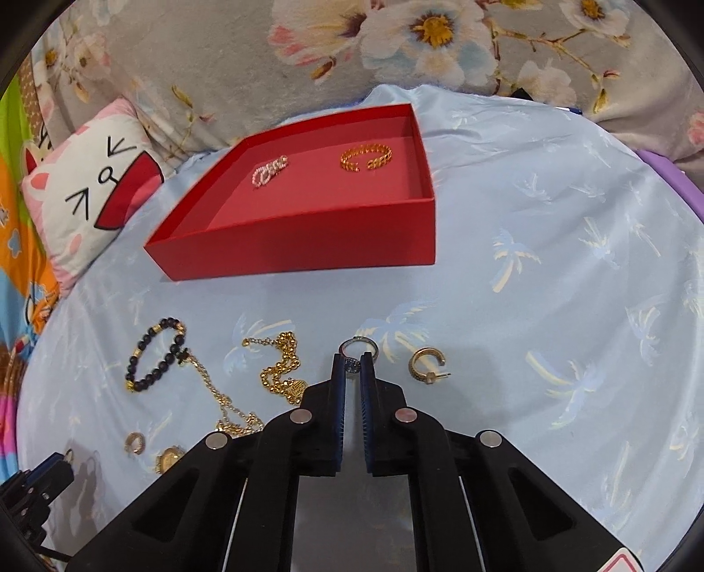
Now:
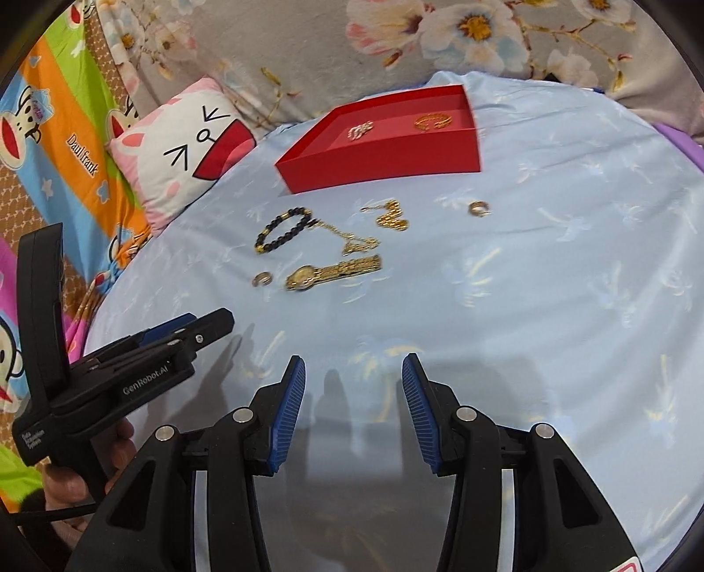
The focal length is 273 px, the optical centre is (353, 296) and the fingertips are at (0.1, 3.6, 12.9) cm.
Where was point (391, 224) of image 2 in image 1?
[282, 386]
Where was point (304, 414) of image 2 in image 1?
out of view
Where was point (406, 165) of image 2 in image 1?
[321, 255]
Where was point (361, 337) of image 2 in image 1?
out of view
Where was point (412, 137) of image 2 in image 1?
[330, 214]
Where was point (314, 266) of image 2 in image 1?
[181, 450]
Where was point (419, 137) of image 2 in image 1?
[341, 213]
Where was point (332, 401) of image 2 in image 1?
out of view
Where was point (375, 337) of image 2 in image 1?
out of view
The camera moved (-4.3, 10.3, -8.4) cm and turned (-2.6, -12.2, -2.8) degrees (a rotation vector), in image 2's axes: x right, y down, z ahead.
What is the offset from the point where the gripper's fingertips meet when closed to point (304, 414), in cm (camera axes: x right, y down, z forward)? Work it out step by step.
Match in image 1: out of view, so can't triangulate
Depth by eye ~ 14.7 cm
Right of the camera ~ -2.9 cm
Down from the camera ~ 6.9 cm
From the fingertips = (right, down, depth) - fingertips = (-2.9, 6.9, 14.7) - (0.1, 3.6, 12.9) = (-3.0, 3.3, 1.8) cm
Would the fingertips close on that exact spot? no
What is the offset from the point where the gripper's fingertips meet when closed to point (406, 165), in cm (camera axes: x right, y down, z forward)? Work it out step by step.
Match in image 1: (321, 255)
Lens distortion: too large to triangulate
Depth by eye ~ 26.1 cm
Right of the camera ~ 5.6 cm
Down from the camera ~ -13.8 cm
From the fingertips = (right, down, depth) - fingertips = (5.6, -13.8, 26.1) - (0.1, 3.6, 12.9) = (5.5, -17.4, 13.2) cm
Would the fingertips close on that exact spot? no
